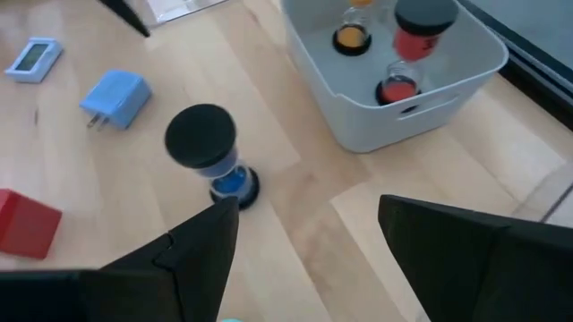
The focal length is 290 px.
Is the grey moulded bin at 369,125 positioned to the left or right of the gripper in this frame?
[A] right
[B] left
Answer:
A
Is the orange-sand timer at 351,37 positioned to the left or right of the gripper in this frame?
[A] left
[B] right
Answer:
B
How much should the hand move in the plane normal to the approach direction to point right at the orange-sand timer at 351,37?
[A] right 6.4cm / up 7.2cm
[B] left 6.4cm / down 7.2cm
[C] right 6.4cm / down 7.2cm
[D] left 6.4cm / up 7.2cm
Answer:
A
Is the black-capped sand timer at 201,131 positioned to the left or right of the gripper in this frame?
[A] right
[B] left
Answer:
B
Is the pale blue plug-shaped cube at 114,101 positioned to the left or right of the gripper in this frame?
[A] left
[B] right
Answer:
A
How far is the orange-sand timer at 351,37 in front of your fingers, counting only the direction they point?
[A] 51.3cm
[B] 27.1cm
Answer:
B
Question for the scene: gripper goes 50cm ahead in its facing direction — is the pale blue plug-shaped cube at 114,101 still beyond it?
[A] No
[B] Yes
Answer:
A
